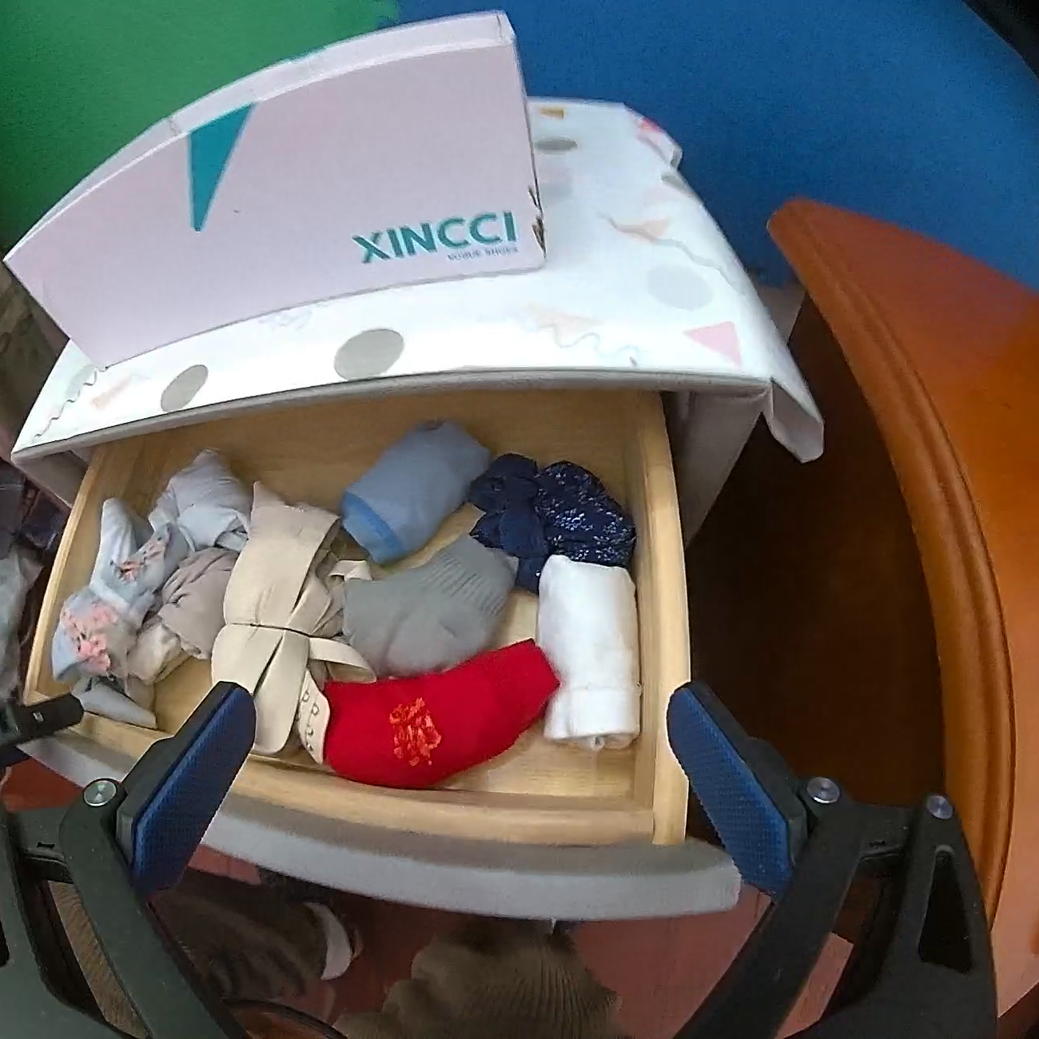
Which horizontal direction in the camera image points from the light blue roll at pixel [408, 488] toward the white roll at pixel [587, 648]: right or left? Right
To grab the light blue roll at pixel [408, 488] from the side while staying clear of the white roll at pixel [587, 648], approach from its left or right side, camera's view? Left
Suppose a robot must pull the pink XINCCI box at pixel [320, 201], not push it, so it ends up further off-centre in the image. Which side of the pink XINCCI box at pixel [320, 201] should the gripper hold, right or left? Left
In OpenGL-style texture coordinates with v = 0 at the bottom of the image, which has the smaller v, the white roll at pixel [587, 648] or the light blue roll at pixel [408, 488]? The white roll
